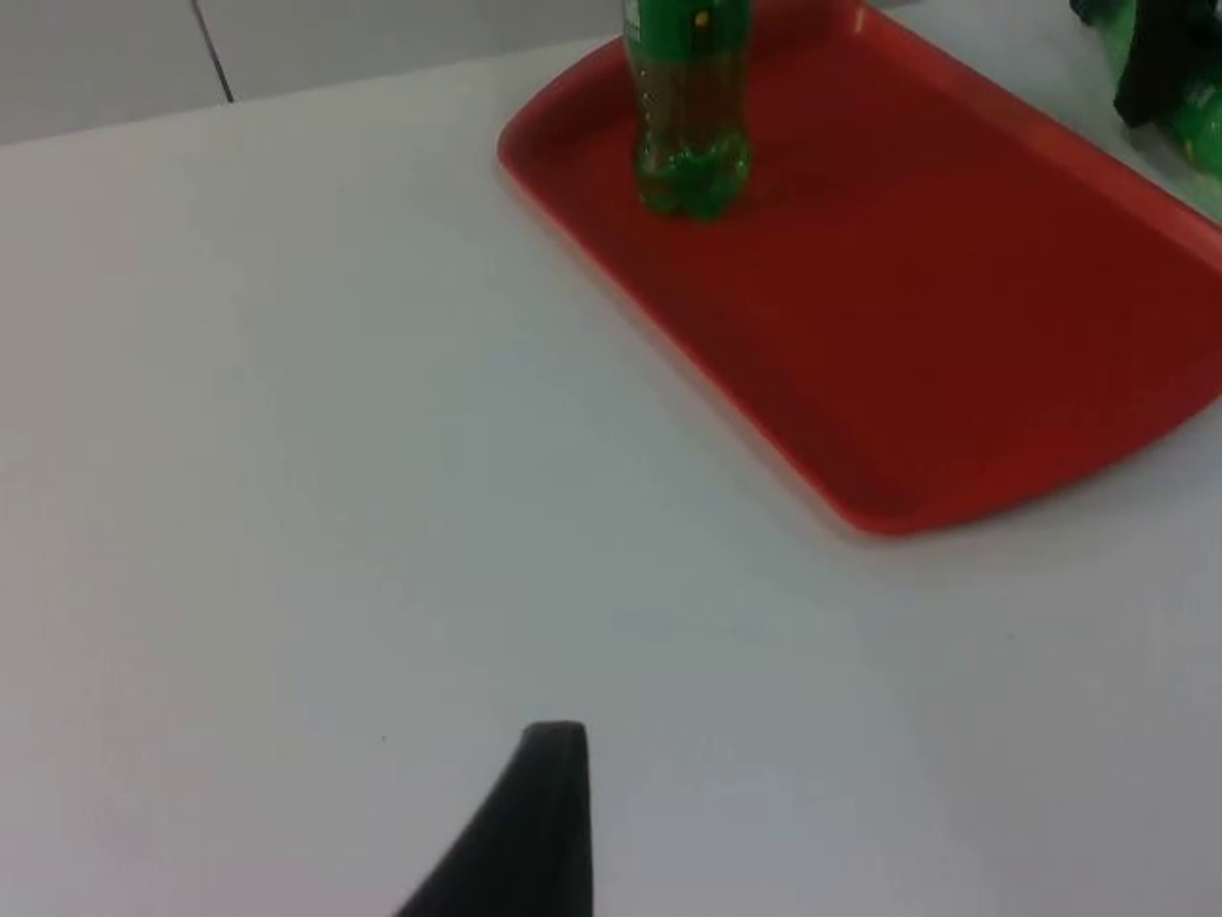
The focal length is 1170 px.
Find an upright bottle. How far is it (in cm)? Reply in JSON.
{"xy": [688, 115], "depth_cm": 56.8}
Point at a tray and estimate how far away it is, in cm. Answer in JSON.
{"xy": [953, 325], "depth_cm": 55.5}
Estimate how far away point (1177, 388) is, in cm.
51.9
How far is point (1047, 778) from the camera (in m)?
0.41
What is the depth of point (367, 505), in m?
0.51
